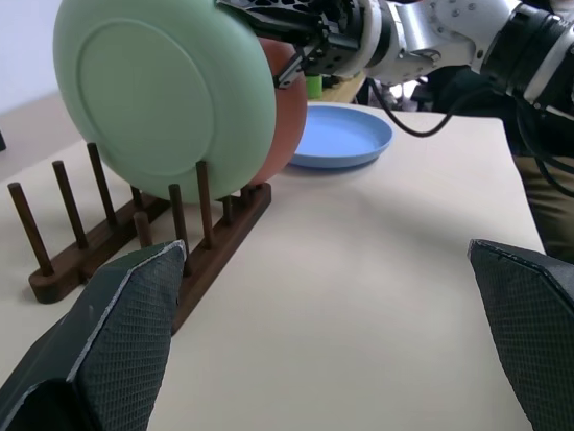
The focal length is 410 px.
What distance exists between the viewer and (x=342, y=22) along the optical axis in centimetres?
31.8

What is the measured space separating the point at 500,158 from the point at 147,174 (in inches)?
17.65

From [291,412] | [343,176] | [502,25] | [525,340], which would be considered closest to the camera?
[525,340]

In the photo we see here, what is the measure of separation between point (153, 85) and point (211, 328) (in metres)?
0.180

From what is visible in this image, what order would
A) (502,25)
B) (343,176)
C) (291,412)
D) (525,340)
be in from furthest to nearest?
(343,176)
(502,25)
(291,412)
(525,340)

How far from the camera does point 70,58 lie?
1.004ft

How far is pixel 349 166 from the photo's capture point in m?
0.518

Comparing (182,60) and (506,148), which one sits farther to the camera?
(506,148)

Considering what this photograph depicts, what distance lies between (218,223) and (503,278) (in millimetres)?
320

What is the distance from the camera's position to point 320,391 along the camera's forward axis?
0.824 feet

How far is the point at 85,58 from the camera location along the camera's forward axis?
303 millimetres

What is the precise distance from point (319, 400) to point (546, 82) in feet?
0.927

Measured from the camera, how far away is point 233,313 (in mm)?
308

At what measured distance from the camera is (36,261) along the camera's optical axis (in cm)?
36.5

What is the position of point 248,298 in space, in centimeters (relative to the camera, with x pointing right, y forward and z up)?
(-2.9, 32.2, -6.6)

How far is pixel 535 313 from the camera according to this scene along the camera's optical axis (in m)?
0.074

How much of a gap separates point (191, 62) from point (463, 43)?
222mm

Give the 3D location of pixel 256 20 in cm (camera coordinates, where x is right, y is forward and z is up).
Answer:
(-2.0, 27.5, 13.0)

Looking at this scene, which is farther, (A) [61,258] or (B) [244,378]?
(A) [61,258]

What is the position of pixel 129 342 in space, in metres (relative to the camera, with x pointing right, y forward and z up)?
(-0.027, 0.070, -0.022)

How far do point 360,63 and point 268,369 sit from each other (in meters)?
0.249

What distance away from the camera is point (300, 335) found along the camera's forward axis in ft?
0.952
